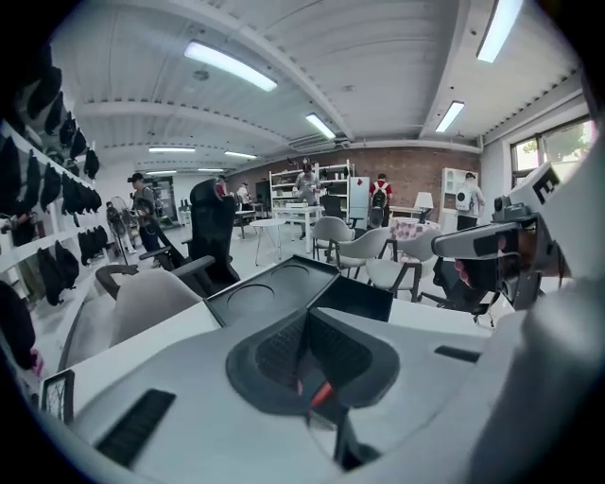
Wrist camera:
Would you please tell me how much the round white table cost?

I'm sorry, but I can't tell the table's price from a photo.

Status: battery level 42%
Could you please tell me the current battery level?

The battery level is 42%.

Give me the depth of the spot at x=248, y=118. (Unit: metres) No need to be exact.

Seen from the camera, the spot at x=248, y=118 lies at a depth of 2.5 m.

How far is the spot at x=316, y=300 to the spot at x=388, y=242 in metres? No need to be exact.

Measured in 3D, the distance from the spot at x=316, y=300 to the spot at x=388, y=242 is 1.2 m.

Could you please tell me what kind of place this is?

An indoor workshop or office space.

Estimate how far from the lens the spot at x=388, y=242 is. (Unit: metres) No need to be exact.

From where the picture was taken, the spot at x=388, y=242 is about 1.2 m away.

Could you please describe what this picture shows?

It is a wide-angle view of a bright room with several people standing around, chairs and tables, dark items hanging along the left side, and gripper parts in the foreground.

